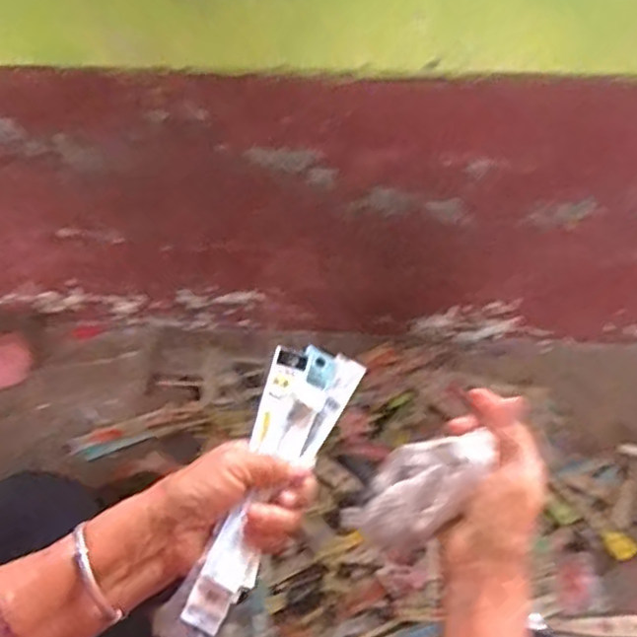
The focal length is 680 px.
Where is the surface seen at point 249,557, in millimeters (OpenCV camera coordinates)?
(-41, 144, 409)

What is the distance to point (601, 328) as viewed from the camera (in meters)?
1.16

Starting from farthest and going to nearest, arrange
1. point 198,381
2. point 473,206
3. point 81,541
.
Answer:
1. point 198,381
2. point 473,206
3. point 81,541

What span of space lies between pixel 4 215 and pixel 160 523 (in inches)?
32.74

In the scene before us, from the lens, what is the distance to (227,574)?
1.324 ft

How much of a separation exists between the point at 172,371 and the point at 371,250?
389mm

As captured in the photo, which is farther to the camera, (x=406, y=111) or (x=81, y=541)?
(x=406, y=111)

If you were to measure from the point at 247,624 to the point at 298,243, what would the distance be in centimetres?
55.8

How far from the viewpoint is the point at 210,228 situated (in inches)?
42.28

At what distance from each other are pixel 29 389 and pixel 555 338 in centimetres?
89.0

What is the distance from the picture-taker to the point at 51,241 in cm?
110.8

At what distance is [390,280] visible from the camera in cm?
112.0

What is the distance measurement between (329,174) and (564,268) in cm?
40.0

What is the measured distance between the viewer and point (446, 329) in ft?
3.84

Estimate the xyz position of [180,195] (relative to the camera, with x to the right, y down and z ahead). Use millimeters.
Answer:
(-207, -184, 1032)

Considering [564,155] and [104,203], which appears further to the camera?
[104,203]

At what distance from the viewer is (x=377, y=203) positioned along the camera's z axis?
101.3 cm

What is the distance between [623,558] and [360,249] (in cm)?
58.4

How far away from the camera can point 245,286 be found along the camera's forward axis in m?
1.16

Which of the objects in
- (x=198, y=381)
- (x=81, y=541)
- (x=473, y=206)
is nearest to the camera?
(x=81, y=541)

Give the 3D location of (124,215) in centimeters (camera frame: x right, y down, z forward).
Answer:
(-30.0, -16.0, 106.5)

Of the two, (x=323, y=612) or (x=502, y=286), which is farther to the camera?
(x=502, y=286)

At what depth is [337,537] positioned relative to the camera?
913mm
